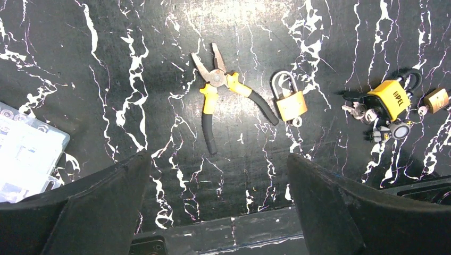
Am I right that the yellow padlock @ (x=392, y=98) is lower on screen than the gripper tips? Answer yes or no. No.
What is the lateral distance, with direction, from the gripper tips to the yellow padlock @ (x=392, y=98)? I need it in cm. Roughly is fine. Best guess: 23 cm right.
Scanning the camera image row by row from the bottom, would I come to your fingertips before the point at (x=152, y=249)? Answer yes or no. No.
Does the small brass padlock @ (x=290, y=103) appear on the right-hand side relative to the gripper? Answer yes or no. Yes.
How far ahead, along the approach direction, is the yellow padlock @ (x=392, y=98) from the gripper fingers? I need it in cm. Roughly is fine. Close to 14 cm.
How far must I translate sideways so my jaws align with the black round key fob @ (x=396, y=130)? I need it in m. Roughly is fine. 0.26 m right.
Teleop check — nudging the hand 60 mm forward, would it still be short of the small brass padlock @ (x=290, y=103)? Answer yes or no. Yes.
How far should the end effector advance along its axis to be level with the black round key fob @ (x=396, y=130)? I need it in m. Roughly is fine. Estimated 0.13 m.
